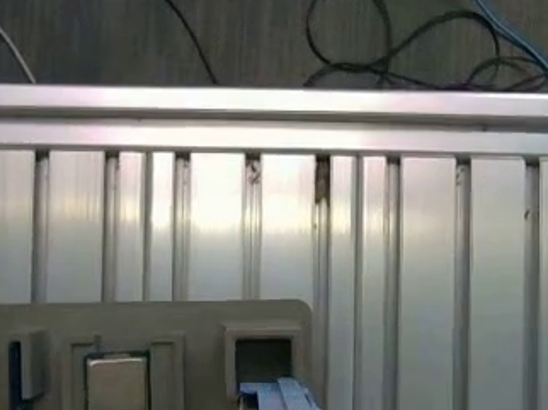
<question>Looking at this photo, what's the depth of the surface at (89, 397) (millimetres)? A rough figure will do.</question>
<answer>Roughly 347 mm.</answer>
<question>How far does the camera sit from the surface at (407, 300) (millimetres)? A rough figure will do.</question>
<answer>Around 382 mm.</answer>
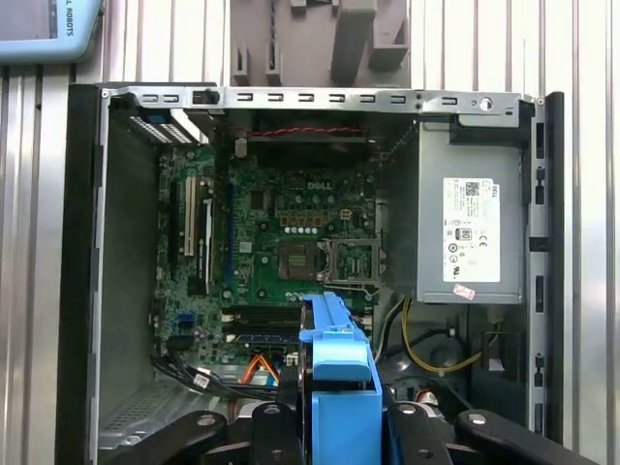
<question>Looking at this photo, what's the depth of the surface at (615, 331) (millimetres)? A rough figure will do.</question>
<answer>Roughly 440 mm.</answer>
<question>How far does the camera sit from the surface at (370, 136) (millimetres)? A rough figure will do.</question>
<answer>Around 321 mm.</answer>
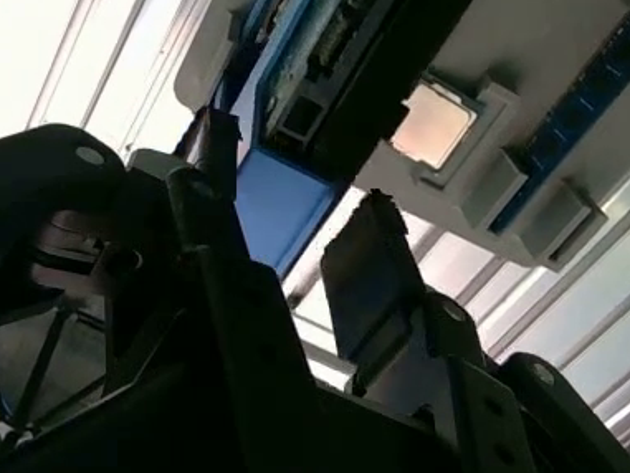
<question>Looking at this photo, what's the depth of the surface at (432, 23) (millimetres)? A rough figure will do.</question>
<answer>Roughly 131 mm.</answer>
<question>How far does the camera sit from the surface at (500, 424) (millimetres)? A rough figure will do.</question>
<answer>Around 92 mm.</answer>
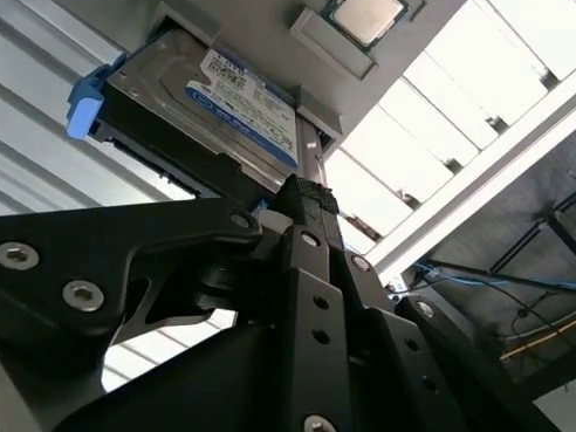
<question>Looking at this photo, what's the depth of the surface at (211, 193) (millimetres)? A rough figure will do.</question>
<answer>Roughly 177 mm.</answer>
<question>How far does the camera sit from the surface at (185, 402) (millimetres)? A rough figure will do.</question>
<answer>Around 65 mm.</answer>
